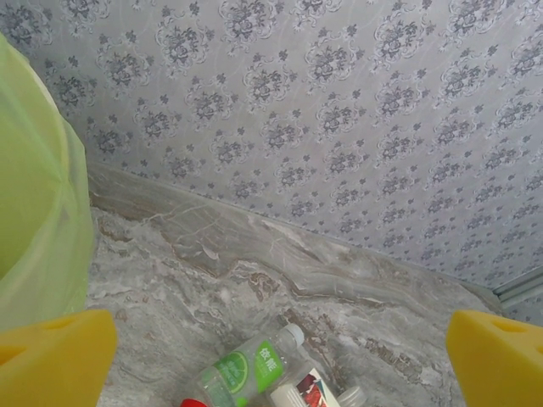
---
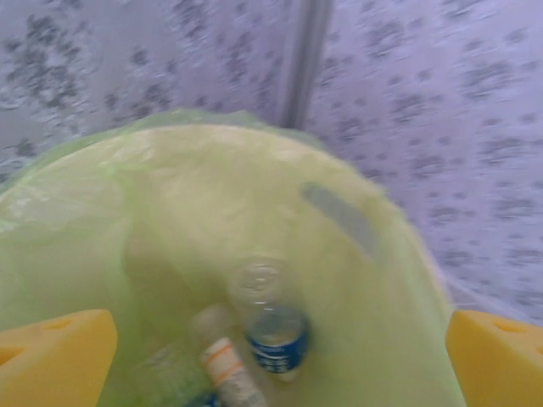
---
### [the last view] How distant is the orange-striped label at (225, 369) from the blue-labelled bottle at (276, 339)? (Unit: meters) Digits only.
0.066

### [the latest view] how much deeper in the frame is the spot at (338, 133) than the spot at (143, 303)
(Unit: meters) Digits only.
0.190

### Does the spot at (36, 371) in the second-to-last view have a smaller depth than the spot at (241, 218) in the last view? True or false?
True

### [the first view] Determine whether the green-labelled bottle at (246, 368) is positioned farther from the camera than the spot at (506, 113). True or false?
False

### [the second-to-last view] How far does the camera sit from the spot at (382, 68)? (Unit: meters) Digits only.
0.434

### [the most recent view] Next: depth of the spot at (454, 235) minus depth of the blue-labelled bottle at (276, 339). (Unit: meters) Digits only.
0.147

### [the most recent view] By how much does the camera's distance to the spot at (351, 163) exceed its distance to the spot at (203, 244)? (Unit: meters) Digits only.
0.225

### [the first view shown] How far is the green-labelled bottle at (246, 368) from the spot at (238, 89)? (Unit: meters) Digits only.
0.352

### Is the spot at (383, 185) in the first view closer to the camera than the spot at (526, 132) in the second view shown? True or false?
False

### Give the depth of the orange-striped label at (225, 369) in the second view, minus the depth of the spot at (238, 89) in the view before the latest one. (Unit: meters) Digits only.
-0.097

